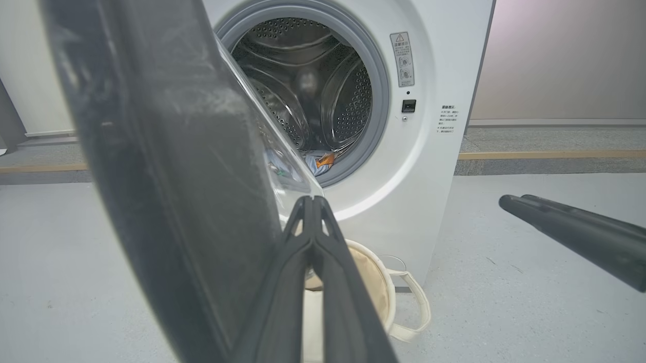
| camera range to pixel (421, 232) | 55.8 cm |
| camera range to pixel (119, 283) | 73.6 cm |
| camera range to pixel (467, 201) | 99.4 cm |
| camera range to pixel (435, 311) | 62.1 cm |
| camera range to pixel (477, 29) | 35.6 cm |
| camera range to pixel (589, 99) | 124.1 cm |
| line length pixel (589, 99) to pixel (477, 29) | 146.2 cm |
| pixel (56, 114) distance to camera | 145.4 cm |
